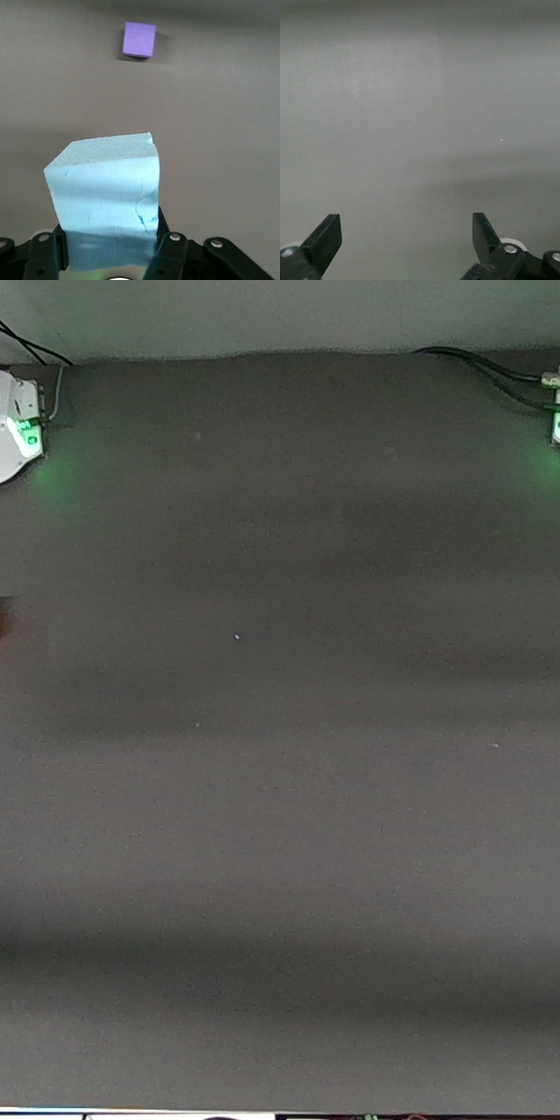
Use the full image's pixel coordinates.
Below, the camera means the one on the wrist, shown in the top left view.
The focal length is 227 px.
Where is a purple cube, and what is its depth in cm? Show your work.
Position in the image: (140, 39)
Opposite edges: (123, 38), (154, 42)
Apparent span = √((154 - 123)² + (42 - 38)²) = 31 px
Actual span ≈ 6.5 cm
Depth = focal length × actual span / apparent span = 227 × 6.5 / 31 = 47.6 cm
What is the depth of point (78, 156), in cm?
12.5
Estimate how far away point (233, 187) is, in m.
0.616
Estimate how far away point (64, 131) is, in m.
0.579
